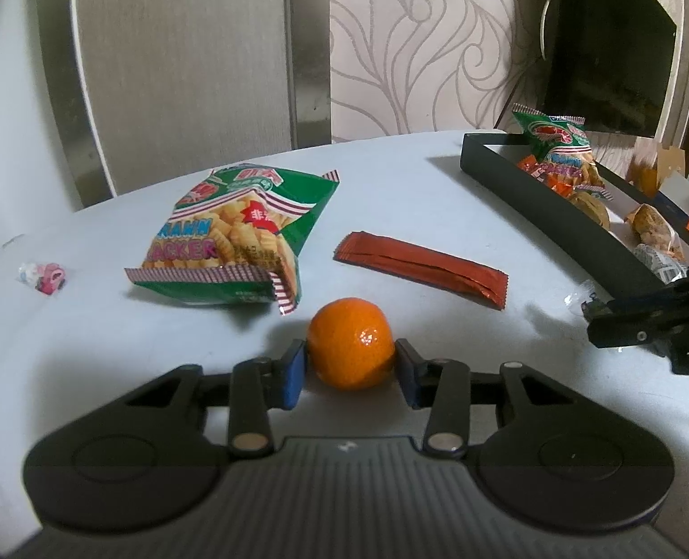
Operator: Of the two, the surface at (421,279) and the small orange located at (350,348), which is closest to the camera? Tell me briefly.
Robot: I'd say the small orange located at (350,348).
Operator: Assess if the surface at (132,225) is at a larger distance from the camera than the red bar wrapper located at (422,270). Write 1 for yes and 0 for no.
Robot: 1
Operator: what depth is the green prawn cracker bag located at (236,240) at
Report lengths in meters. Tell me briefly.
Robot: About 0.156 m.
Operator: From the camera's viewpoint, is the surface at (404,227) closer in than the surface at (330,160)? Write 1 for yes and 0 for no.
Robot: 1
